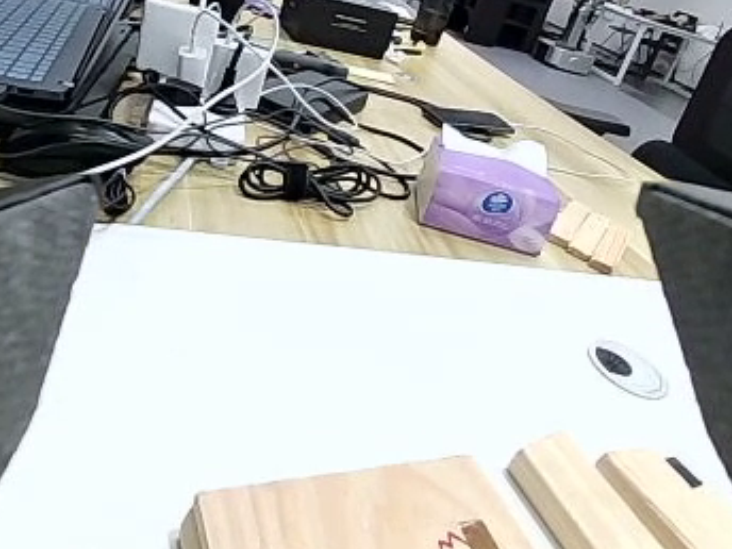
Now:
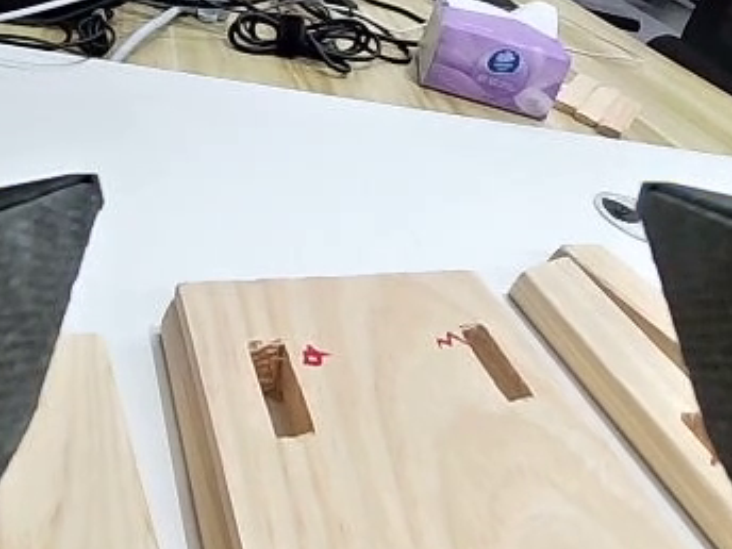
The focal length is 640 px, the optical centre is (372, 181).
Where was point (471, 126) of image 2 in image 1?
[468, 272]
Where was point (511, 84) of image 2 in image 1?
[505, 222]
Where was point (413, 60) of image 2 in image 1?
[412, 195]
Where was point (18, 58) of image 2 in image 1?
hidden
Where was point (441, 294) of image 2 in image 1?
[441, 487]
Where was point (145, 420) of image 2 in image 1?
out of view
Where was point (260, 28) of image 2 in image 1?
[268, 175]
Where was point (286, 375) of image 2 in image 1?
out of view
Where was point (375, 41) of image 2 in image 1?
[376, 179]
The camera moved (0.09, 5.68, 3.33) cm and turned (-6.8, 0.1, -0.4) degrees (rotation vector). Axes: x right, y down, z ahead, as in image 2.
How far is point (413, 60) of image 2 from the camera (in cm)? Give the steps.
In image 1: (412, 195)
Lens distortion: small
Without the rotation = (412, 195) rotated by (6.8, -0.1, 0.4) degrees = (411, 119)
Disparity in y = 119 - 60 = 59 px
Pixels from centre = 119 - 181 = -62 px
Depth = (focal length * move down - pixels from centre * move ahead) / disparity = (640 * 5.68 - (-62) * 3.33) / 59 = (3635.2 - (-206.46)) / 59 = 3841.66 / 59 = 65.1 cm
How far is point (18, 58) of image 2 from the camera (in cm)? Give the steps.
In image 1: hidden, so can't triangulate
Depth by eye ≈ 40.0 cm
